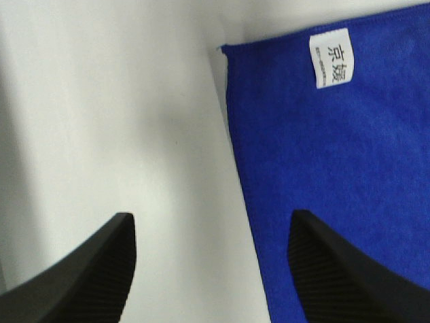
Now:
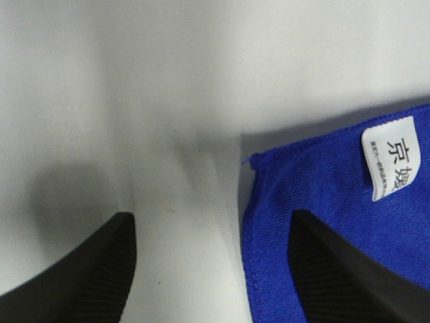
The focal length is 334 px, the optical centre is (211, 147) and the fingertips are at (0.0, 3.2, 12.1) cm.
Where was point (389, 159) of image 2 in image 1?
[329, 59]
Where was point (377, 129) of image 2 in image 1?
[320, 37]
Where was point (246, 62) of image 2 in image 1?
out of view
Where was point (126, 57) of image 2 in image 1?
out of view
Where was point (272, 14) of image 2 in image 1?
out of view
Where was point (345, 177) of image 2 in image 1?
[299, 74]
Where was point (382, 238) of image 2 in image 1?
[332, 122]
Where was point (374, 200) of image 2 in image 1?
[318, 88]
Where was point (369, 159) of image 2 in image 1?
[313, 58]
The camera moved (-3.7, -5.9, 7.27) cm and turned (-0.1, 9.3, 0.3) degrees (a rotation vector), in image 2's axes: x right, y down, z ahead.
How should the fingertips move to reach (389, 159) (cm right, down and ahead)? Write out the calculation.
In image 1: (329, 59)
Lens distortion: small
Corrected for the turn = (329, 59) rotated by (0.1, -9.3, -0.3) degrees = (270, 62)
Shift in x = 270 - 389 = -119 px
Pixels from centre = 270 - 211 = 59 px
Depth = (focal length · move right - pixels from centre · move ahead) / shift = (334 · (-3.7) - 59 · 7.27) / (-119) = (-1235.8 - 428.93) / (-119) = -1664.73 / (-119) = 14.0 cm
Right of the camera = (x - centre x) · depth / focal length = (389 - 211) · 14.0 / 334 = 7.5 cm
Down from the camera = (y - centre y) · depth / focal length = (159 - 147) · 14.0 / 334 = 0.5 cm
From the fingertips = (right, down, depth) - fingertips = (7.5, 0.5, 14.0) - (0.0, 3.2, 12.1) = (7.5, -2.7, 1.9) cm
Between the fingers? no
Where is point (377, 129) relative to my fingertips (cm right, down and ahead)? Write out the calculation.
In image 1: (320, 37)
Lens distortion: small
Corrected for the turn = (320, 37) rotated by (0.1, -9.3, -0.3) degrees = (262, 40)
Shift in x = 262 - 377 = -115 px
Pixels from centre = 262 - 211 = 51 px
Depth = (focal length · move right - pixels from centre · move ahead) / shift = (334 · (-3.7) - 51 · 7.27) / (-115) = (-1235.8 - 370.77) / (-115) = -1606.57 / (-115) = 14.0 cm
Right of the camera = (x - centre x) · depth / focal length = (377 - 211) · 14.0 / 334 = 7.0 cm
Down from the camera = (y - centre y) · depth / focal length = (129 - 147) · 14.0 / 334 = -0.8 cm
From the fingertips = (right, down, depth) - fingertips = (7.0, -0.8, 14.0) - (0.0, 3.2, 12.1) = (7.0, -4.0, 1.9) cm
Between the fingers? no
